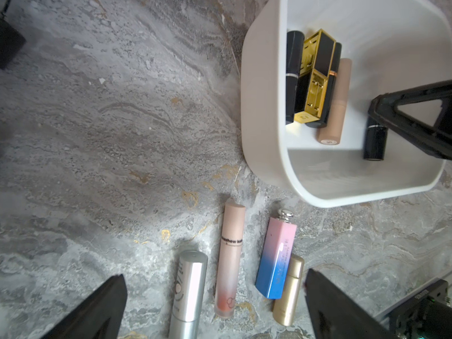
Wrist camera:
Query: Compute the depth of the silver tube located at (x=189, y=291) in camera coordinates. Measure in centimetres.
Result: 14.2 centimetres
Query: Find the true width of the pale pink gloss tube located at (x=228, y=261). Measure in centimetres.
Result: 1.8 centimetres
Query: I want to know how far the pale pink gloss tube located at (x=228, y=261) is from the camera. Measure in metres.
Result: 0.162 metres
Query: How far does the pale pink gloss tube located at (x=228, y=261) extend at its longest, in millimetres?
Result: 93 millimetres
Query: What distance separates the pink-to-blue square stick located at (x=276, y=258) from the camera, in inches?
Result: 7.1 inches
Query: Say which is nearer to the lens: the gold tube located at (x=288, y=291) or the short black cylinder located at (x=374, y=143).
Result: The gold tube
